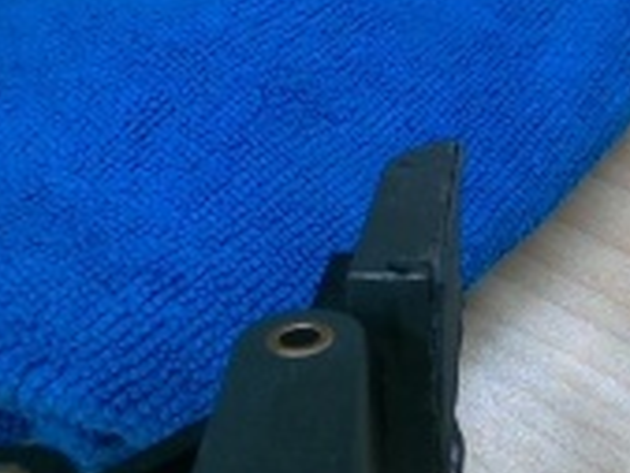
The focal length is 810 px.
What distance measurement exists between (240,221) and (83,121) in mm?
35

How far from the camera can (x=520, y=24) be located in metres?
0.158

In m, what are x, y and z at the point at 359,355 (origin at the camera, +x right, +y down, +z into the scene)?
(0.004, 0.010, 0.069)

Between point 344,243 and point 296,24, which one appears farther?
point 296,24

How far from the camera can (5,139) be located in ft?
0.488

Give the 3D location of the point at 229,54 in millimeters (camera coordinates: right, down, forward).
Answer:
(-15, -34, 155)

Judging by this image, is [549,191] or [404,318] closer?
[404,318]

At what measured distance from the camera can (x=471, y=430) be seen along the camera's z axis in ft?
0.474

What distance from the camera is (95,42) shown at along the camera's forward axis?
161 millimetres

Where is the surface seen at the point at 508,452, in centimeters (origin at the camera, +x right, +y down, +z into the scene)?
(3.4, 3.8, 14.1)

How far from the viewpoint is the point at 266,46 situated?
0.511 feet

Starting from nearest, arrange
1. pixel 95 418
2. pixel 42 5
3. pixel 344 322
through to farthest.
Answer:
pixel 344 322, pixel 95 418, pixel 42 5

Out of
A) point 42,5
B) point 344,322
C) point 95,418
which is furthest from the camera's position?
point 42,5

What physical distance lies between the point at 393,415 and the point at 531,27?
104mm

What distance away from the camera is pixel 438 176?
9.2cm

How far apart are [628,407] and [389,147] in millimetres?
63

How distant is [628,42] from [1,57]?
11.9 cm

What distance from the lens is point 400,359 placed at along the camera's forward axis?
7.6cm

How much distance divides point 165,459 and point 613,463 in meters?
0.094

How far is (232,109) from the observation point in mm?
147

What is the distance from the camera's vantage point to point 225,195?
0.450 feet

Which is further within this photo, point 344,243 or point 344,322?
point 344,243
